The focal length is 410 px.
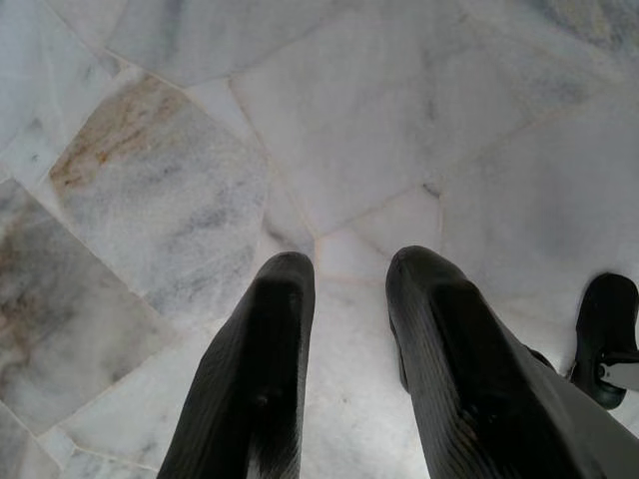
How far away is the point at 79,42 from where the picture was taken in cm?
74.7

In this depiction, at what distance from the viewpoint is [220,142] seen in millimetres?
697

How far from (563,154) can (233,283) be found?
567 mm

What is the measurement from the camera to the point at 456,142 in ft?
2.11

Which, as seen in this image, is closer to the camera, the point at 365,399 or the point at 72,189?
the point at 365,399

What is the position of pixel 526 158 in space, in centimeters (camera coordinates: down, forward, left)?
(-12.9, 62.9, -31.9)

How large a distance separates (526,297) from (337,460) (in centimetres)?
39.6

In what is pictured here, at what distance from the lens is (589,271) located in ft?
2.01

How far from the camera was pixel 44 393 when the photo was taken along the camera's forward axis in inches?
28.93

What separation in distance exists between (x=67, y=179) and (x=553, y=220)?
838 mm

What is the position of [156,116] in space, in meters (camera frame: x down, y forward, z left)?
(-0.221, 0.717, 0.295)

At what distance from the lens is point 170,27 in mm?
720

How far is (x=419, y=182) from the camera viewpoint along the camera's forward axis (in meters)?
0.65

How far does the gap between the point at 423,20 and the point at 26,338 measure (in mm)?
899

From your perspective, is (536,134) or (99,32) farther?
(99,32)

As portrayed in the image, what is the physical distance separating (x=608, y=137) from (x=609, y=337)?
0.30 m

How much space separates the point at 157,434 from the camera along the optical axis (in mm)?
700

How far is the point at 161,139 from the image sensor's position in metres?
0.71

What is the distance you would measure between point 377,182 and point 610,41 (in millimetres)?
417

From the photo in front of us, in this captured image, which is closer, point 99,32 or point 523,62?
point 523,62

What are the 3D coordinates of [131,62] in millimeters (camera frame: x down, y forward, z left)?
(-323, 729, 346)
